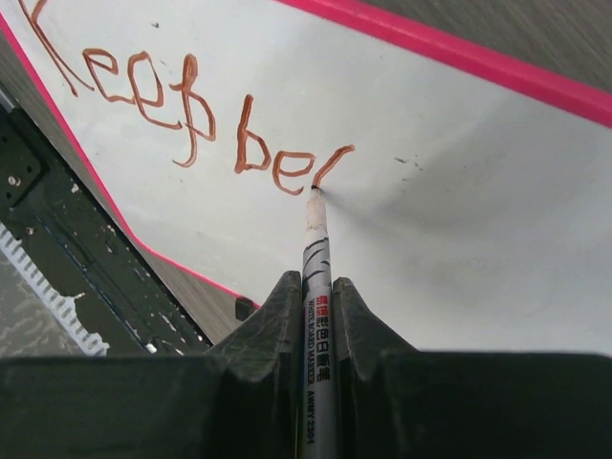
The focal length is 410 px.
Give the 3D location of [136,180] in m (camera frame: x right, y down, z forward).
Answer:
(-0.106, -0.031, 0.265)

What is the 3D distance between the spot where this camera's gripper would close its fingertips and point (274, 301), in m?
0.037

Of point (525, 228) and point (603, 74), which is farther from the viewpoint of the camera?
point (603, 74)

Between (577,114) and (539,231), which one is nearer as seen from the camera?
(577,114)

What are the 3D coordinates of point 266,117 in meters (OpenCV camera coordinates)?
(-0.015, -0.044, 0.164)

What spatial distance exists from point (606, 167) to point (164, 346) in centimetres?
40.8

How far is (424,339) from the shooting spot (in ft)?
0.844

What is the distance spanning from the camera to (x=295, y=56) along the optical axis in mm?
135

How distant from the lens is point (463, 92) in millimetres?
116

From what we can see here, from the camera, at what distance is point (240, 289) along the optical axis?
0.339 meters

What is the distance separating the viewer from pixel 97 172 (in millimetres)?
286

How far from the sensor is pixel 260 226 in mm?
238

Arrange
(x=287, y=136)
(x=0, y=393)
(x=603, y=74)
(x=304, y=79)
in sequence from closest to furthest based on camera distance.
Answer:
(x=0, y=393)
(x=304, y=79)
(x=287, y=136)
(x=603, y=74)

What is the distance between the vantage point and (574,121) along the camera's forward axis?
0.349ft

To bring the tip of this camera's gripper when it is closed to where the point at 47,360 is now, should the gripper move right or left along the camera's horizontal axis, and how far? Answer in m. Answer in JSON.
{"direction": "left", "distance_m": 0.026}

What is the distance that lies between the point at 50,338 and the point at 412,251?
1.437 feet

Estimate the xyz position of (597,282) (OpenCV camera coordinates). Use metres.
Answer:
(0.109, 0.020, 0.148)

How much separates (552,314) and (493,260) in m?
0.040

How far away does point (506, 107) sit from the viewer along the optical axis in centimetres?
11.3

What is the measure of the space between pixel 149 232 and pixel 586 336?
0.297 meters

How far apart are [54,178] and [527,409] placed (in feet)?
1.589

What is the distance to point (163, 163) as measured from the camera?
9.14 inches

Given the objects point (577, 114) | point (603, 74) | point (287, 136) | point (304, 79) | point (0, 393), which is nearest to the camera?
point (0, 393)

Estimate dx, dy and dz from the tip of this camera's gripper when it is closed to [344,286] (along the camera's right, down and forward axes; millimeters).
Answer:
(7, -2, -20)

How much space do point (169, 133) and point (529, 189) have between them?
0.162 meters

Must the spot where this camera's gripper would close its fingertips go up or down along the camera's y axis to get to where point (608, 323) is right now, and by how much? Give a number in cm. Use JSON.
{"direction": "down", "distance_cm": 1.9}

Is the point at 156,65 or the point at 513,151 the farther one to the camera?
the point at 156,65
